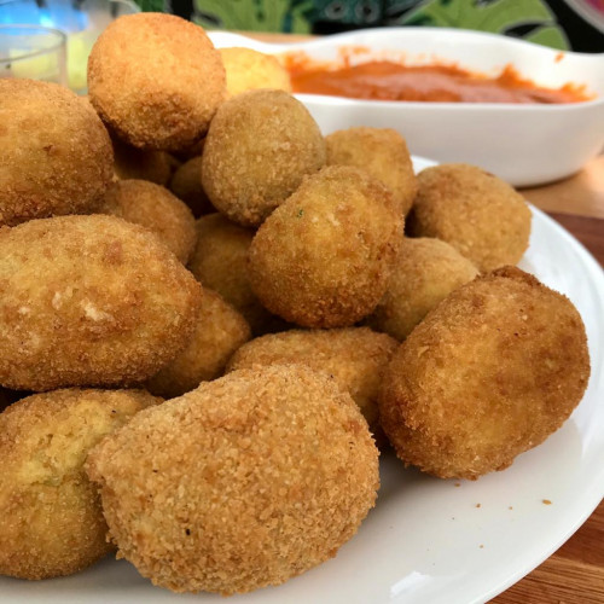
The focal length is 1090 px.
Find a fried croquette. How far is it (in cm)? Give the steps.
Position in the image: (239, 481)
Opposite edges: (106, 517), (372, 442)
Apparent span = √((372 - 106)² + (517 - 442)²) = 276 px
True span ≈ 5.5 cm
Distance from the camera = focal length · true span / apparent span = 1090 · 5.5 / 276 = 21.7 cm
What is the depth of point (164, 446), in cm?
21.8
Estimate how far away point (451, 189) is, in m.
0.297
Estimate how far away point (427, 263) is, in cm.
27.2
